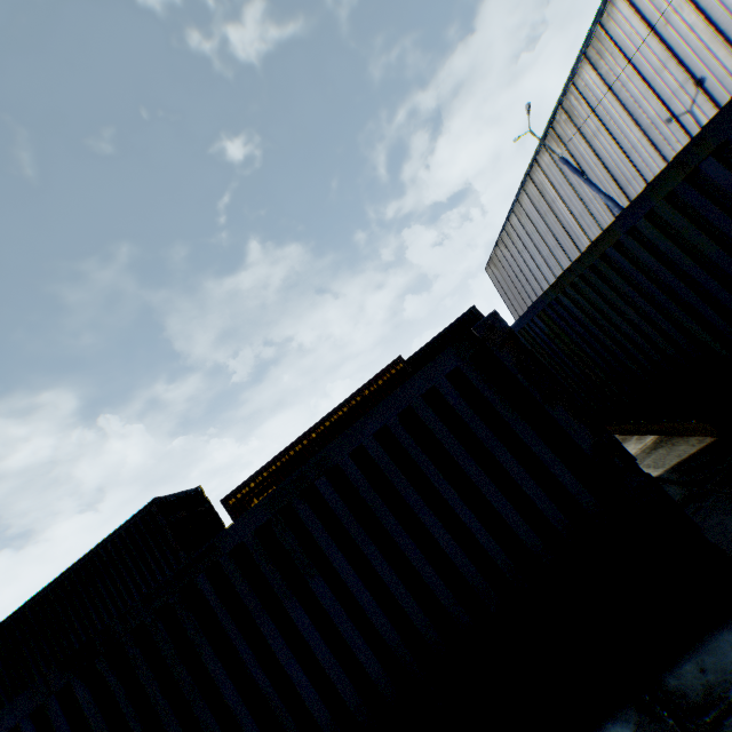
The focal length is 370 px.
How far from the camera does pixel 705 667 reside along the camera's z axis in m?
2.66

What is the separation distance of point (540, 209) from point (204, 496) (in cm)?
2868

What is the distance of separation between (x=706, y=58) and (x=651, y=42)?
2.57m

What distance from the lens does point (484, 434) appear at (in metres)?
3.39

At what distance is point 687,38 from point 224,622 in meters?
22.5

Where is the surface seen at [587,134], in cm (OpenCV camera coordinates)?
(1220, -1277, 2017)

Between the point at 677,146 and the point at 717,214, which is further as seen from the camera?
the point at 677,146

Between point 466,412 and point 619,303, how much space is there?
10.1ft

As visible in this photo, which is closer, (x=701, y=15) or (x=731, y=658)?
(x=731, y=658)

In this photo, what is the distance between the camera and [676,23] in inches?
549

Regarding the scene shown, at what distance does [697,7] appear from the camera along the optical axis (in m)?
13.1

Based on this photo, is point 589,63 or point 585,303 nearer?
point 585,303

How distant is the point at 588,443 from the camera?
10.6ft

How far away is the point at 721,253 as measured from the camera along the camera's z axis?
3328mm

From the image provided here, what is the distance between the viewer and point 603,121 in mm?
18875

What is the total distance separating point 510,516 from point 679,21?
20.7 meters

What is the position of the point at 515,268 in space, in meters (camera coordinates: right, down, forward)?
(14.39, -9.43, 35.28)

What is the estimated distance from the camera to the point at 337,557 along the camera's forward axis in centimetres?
336

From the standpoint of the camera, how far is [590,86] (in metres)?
18.6

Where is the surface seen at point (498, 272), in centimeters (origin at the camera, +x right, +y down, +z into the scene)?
(1425, -1005, 3947)

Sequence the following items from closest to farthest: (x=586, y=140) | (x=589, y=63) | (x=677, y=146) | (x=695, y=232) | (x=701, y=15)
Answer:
1. (x=695, y=232)
2. (x=701, y=15)
3. (x=677, y=146)
4. (x=589, y=63)
5. (x=586, y=140)

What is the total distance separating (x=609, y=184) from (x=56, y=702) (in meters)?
27.0

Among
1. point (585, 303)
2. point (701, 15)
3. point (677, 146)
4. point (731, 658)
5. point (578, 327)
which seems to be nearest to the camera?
point (731, 658)
